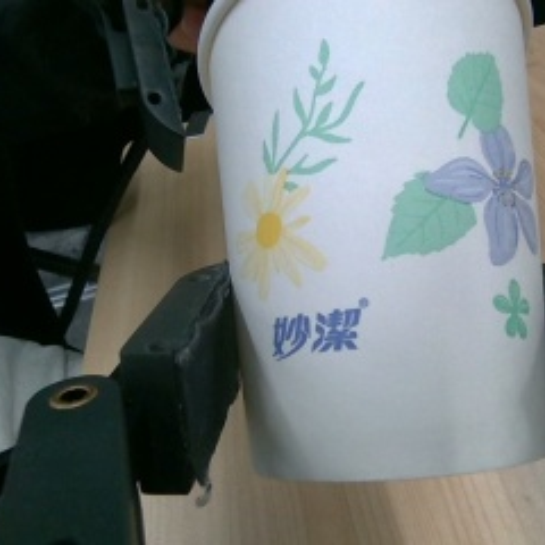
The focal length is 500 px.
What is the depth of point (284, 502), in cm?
21.5
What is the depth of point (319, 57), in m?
0.078
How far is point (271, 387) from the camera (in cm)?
8.2
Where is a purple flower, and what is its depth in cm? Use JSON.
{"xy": [459, 182], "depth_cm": 7.6}
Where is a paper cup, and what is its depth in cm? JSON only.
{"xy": [369, 91], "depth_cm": 7.6}
